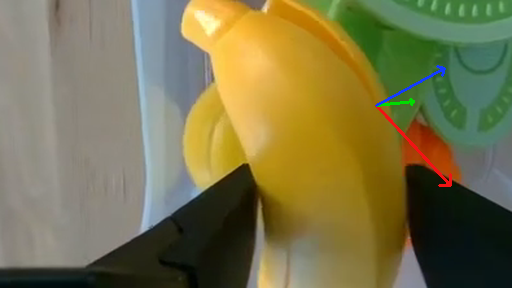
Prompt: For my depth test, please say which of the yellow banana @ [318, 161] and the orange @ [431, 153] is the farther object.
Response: The orange.

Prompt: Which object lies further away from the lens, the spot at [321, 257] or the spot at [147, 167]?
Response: The spot at [147, 167].

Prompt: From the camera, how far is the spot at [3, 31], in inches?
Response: Approx. 7.0 in.

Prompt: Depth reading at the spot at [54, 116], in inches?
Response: Approx. 7.4 in.

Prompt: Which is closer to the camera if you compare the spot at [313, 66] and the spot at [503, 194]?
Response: The spot at [313, 66].

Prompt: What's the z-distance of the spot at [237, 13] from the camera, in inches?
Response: Approx. 3.7 in.

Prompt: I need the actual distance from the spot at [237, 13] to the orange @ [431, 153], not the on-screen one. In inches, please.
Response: Approx. 3.3 in.

